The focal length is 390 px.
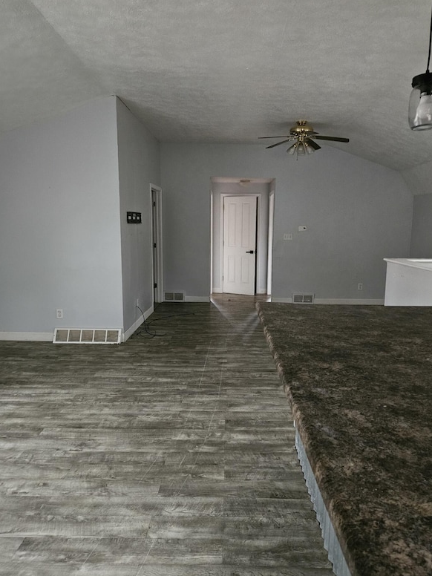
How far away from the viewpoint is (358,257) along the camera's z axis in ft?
22.5

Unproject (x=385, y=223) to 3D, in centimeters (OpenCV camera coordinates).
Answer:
(292, -112, 674)

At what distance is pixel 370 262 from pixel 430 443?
259 inches

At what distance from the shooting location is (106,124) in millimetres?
4406

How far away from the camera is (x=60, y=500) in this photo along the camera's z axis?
213cm

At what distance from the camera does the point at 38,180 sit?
4.59m

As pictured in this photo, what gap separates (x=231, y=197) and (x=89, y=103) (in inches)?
155

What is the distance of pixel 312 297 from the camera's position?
7084mm

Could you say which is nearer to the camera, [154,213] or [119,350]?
[119,350]

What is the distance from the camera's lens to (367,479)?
2.13 ft

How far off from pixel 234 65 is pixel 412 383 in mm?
3278

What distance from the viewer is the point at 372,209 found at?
6732mm

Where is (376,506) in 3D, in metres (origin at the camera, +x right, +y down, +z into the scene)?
(0.24, 0.33, 0.59)

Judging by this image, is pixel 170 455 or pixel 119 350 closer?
pixel 170 455

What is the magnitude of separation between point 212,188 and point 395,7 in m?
5.65

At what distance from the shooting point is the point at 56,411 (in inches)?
123

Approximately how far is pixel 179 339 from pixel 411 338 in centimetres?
378

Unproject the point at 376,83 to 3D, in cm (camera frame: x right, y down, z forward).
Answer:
(150, -190, 364)

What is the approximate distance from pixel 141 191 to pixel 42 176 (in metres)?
1.35

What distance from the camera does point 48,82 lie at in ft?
12.2

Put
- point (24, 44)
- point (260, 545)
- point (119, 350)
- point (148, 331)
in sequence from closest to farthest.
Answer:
point (260, 545) → point (24, 44) → point (119, 350) → point (148, 331)

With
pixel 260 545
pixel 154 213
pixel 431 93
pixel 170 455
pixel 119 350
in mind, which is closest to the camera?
pixel 431 93
